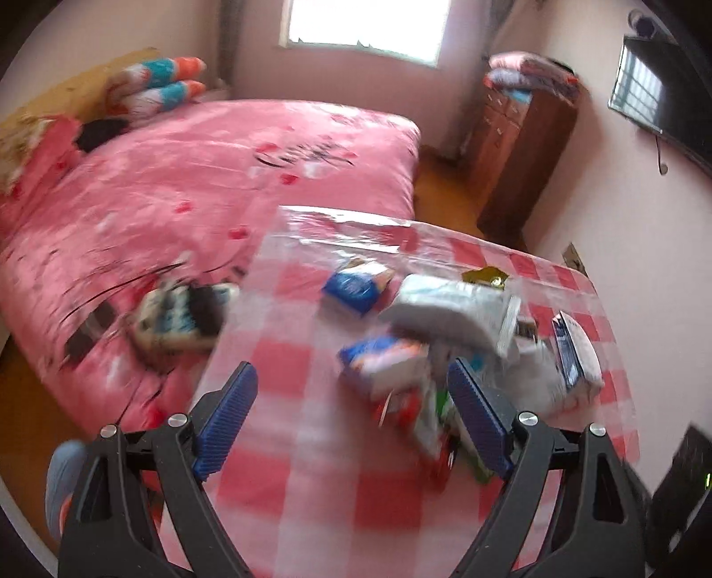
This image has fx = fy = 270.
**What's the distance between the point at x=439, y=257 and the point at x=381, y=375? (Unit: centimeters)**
24.2 cm

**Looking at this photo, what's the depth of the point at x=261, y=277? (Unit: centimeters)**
31.3 cm

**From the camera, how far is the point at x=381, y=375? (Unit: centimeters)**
18.3 cm

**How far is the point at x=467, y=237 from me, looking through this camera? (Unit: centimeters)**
41.7 cm

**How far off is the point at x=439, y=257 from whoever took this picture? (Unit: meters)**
0.374 m

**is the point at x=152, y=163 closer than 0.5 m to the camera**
no

